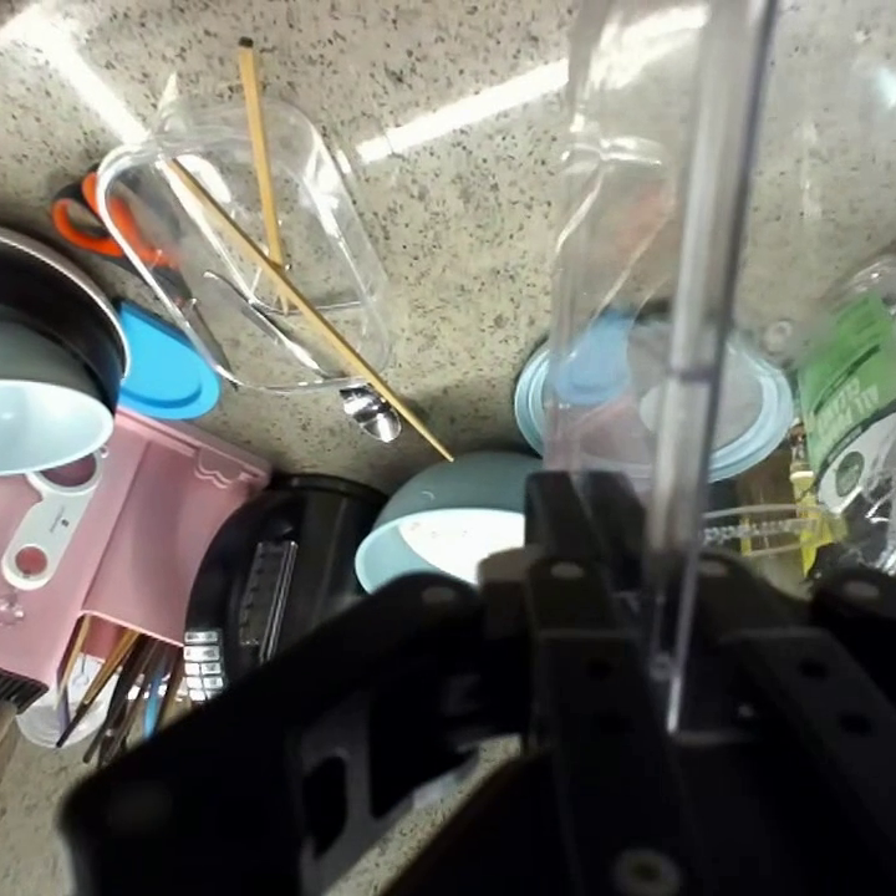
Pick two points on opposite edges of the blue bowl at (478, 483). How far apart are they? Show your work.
True span ≈ 17.2 cm
Edges: (362, 587), (528, 455)
Span in pixels = √((528 − 362)² + (587 − 455)²) = 212 px
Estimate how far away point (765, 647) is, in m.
0.103
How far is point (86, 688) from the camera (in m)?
0.746
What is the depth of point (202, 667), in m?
0.651
